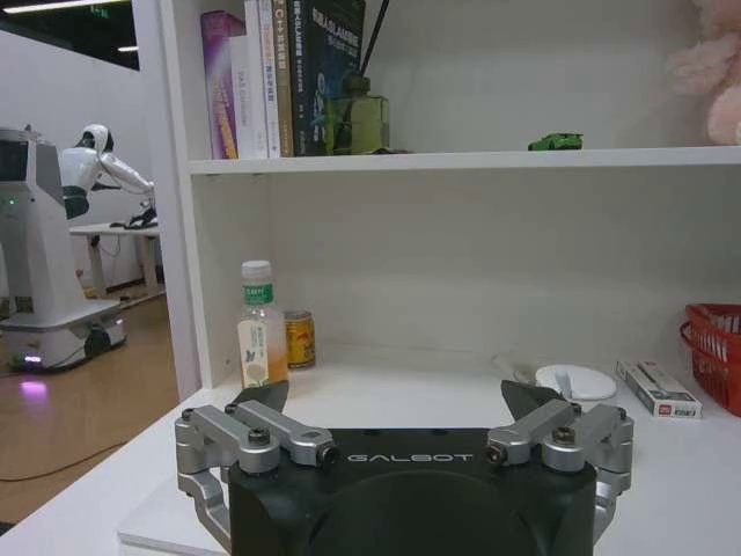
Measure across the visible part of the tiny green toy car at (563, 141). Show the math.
True size ≈ 6.9 cm
Edge pixels: (530, 142), (582, 141)
Apparent size = √((582 - 530)² + (142 - 141)²) = 52 px
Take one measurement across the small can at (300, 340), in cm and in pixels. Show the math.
True size ≈ 9.6 cm
Edge pixels: (298, 311), (303, 367)
Apparent size = √((303 - 298)² + (367 - 311)²) = 56 px
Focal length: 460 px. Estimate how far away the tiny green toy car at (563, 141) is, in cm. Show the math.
Distance = focal length · true size / apparent size = 460 · 6.9 / 52 = 61.0 cm
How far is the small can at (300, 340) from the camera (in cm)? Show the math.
Distance = focal length · true size / apparent size = 460 · 9.6 / 56 = 78.9 cm
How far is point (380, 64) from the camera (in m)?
0.77
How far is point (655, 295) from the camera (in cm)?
74.3
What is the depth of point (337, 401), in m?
0.67
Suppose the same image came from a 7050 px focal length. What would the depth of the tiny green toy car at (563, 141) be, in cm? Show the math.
Distance = focal length · true size / apparent size = 7050 · 6.9 / 52 = 935.5 cm
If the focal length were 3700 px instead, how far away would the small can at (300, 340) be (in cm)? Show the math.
Distance = focal length · true size / apparent size = 3700 · 9.6 / 56 = 634.3 cm
